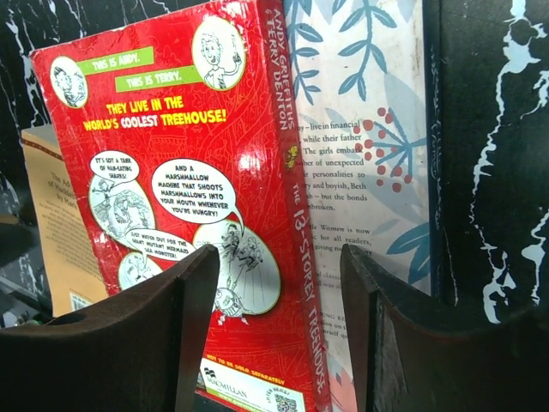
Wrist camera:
Q1. To give the red book at column 168, row 96 more sideways clearance from the white book at column 363, row 42, which way should the red book at column 168, row 96 be slid in the image, right or left?
1: right
2: left
A1. 2

Q2. To check whether a tray fits between them, you run a ruler from the white book at column 363, row 42 toward the red book at column 168, row 96. Which way in the picture does it point, left or right?
1: right
2: left
A2. 2

